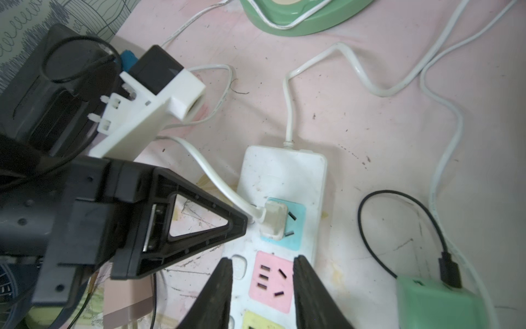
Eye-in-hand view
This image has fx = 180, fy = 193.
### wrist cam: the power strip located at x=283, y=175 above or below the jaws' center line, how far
0.006 m up

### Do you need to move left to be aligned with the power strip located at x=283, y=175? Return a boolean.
False

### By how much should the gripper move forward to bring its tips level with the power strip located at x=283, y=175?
0.078 m

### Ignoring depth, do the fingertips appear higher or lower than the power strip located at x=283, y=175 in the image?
Lower

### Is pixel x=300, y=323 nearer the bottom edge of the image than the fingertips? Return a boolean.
True

